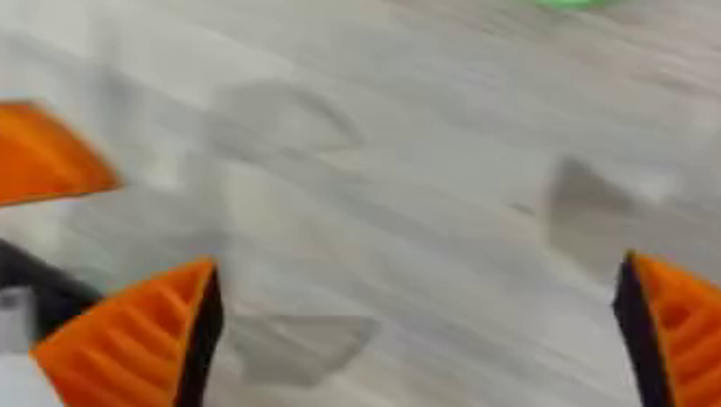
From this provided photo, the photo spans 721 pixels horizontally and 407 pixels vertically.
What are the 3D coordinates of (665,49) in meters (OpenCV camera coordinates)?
(0.132, -0.067, 0.344)

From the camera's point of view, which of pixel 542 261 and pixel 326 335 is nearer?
pixel 542 261

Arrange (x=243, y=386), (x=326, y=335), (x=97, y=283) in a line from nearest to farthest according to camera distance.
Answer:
(x=326, y=335) → (x=243, y=386) → (x=97, y=283)

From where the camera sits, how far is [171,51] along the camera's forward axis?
48.8cm

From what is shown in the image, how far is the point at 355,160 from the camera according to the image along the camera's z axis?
434mm

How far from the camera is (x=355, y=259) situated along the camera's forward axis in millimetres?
444

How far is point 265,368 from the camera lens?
492 mm

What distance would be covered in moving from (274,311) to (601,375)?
0.646ft

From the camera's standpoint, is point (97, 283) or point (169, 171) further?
point (97, 283)

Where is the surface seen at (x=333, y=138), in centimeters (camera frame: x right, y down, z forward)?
(-1.4, -3.5, 43.9)

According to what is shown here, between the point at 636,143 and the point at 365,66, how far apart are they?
5.70 inches

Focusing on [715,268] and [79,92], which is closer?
[715,268]

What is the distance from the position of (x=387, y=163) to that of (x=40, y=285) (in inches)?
11.07

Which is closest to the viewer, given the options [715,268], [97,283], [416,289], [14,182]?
[14,182]

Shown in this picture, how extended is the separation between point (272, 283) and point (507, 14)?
20.9 centimetres

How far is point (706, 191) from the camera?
344 mm

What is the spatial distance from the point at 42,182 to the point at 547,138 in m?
0.220

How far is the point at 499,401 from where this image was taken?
0.412 meters

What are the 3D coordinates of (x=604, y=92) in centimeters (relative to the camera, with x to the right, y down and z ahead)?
(11.1, -5.0, 36.1)

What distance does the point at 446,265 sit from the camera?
415 millimetres

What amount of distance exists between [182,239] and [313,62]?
148mm

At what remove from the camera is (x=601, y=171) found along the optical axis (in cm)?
36.6

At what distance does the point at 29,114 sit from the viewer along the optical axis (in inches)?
12.06
